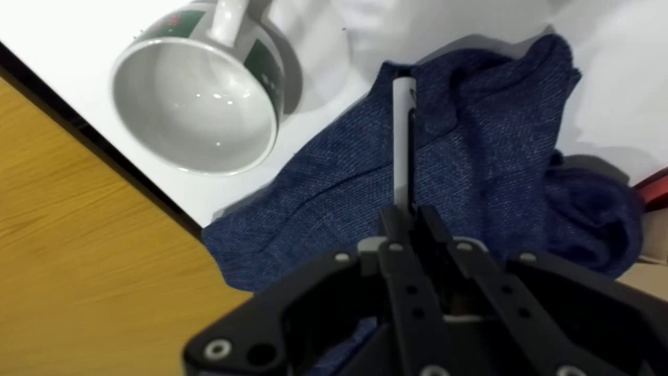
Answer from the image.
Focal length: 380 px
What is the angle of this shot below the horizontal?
43 degrees
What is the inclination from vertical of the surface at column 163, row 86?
26 degrees
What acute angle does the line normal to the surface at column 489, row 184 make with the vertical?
19 degrees
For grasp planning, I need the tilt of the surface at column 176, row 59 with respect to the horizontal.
48 degrees
